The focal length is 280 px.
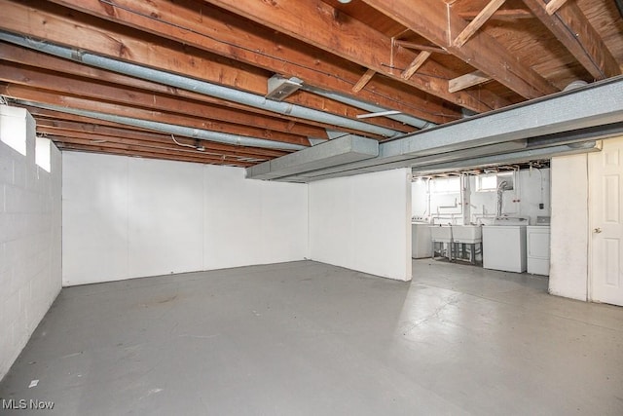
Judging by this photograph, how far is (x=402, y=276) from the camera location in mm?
4594

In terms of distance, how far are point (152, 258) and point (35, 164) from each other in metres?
2.63

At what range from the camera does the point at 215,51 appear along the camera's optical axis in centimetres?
158

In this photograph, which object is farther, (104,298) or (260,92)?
(104,298)

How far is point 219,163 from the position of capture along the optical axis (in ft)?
17.8

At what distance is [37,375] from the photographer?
1970 millimetres

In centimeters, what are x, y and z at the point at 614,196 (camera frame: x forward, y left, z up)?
(342, -368, 14)

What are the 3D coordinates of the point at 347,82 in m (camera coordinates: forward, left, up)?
(2.14, -0.27, 0.95)

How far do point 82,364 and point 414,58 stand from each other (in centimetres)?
331

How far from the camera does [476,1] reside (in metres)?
1.49

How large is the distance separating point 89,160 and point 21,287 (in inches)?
113

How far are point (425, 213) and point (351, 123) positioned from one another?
244 inches

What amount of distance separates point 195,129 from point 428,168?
3.82 metres

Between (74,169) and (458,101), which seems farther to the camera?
(74,169)

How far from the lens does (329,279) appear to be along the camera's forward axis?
4.80m

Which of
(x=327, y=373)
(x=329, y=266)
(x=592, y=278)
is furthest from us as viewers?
(x=329, y=266)

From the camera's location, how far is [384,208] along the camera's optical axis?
4902 millimetres

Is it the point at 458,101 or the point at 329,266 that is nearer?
the point at 458,101

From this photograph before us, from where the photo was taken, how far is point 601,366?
2.05m

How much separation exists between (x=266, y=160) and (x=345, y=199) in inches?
70.5

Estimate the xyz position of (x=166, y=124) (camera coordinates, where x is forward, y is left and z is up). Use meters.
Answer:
(2.89, 1.48, 0.86)

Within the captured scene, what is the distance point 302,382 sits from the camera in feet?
6.23

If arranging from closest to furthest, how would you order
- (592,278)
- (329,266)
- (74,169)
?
1. (592,278)
2. (74,169)
3. (329,266)
